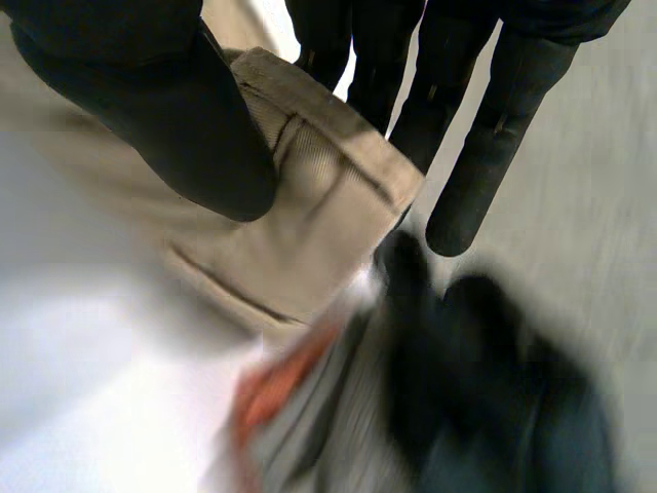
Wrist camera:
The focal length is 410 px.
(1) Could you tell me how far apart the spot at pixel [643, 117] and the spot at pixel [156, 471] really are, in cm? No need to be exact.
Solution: Approximately 60 cm.
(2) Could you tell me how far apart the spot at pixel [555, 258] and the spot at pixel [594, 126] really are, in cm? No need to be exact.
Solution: Approximately 18 cm.
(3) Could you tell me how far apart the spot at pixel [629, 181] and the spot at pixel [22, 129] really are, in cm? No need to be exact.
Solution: Approximately 61 cm.
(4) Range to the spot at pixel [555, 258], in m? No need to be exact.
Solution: Approximately 0.56 m.
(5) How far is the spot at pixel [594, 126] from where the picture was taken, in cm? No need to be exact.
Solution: Approximately 50 cm.
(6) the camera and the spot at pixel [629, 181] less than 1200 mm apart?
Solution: Yes.
